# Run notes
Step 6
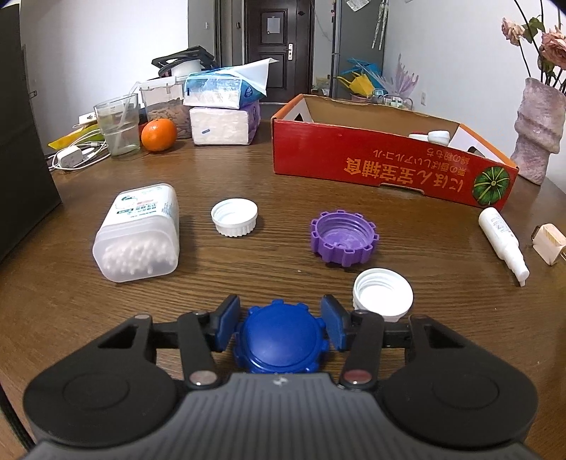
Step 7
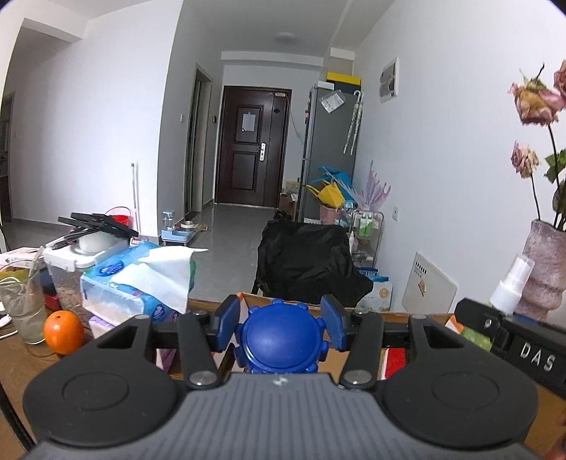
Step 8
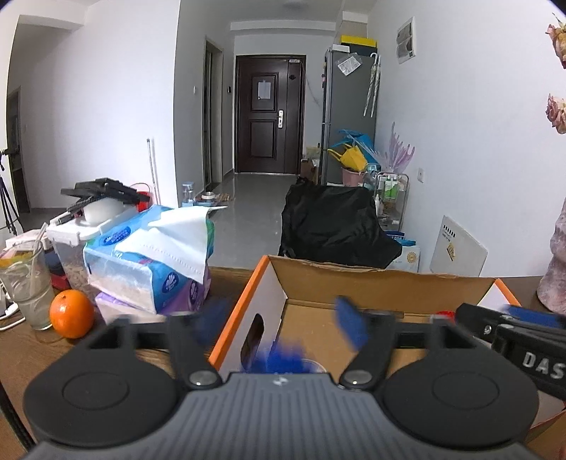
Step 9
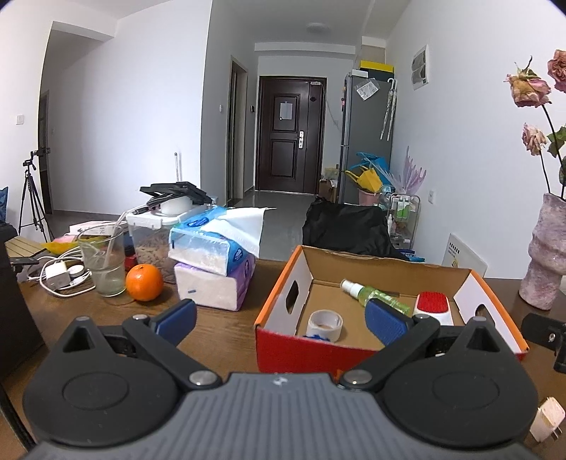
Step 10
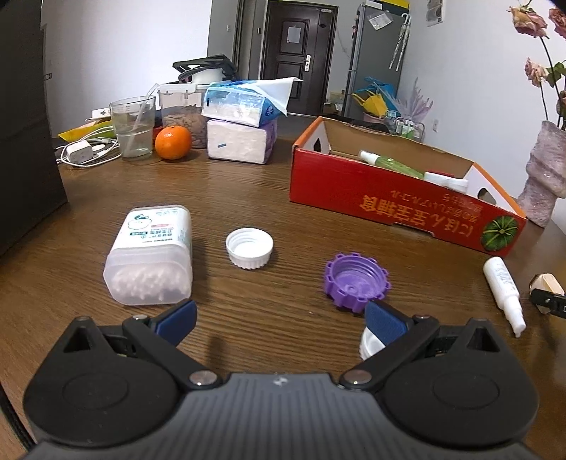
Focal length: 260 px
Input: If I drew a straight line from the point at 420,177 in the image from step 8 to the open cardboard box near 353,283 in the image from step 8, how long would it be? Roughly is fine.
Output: Approximately 153 cm.
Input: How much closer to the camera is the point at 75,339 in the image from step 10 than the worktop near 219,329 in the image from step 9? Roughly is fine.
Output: 28 cm.
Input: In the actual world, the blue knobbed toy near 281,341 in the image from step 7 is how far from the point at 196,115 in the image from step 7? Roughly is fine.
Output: Approximately 390 cm.
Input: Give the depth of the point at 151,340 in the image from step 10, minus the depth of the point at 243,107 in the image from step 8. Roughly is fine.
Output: -401 cm.
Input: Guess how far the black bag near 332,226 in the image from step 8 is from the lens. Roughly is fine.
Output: Approximately 136 cm.
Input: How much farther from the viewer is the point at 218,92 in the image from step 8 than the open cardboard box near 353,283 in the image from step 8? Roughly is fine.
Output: Approximately 303 cm.
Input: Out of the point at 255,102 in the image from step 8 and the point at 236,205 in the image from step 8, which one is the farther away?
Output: The point at 255,102 in the image from step 8.
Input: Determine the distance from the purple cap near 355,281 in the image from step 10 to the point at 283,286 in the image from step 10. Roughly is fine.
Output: Approximately 6 cm.
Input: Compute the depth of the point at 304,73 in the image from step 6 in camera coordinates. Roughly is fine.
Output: Approximately 391 cm.
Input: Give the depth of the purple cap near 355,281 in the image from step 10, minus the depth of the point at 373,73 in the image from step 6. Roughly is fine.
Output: -183 cm.
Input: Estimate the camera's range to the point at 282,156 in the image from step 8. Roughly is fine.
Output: Approximately 440 cm.
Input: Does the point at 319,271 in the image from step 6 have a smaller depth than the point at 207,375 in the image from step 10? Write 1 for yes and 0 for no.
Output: 0
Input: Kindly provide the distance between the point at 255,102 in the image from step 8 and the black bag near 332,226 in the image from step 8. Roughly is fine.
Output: Approximately 354 cm.
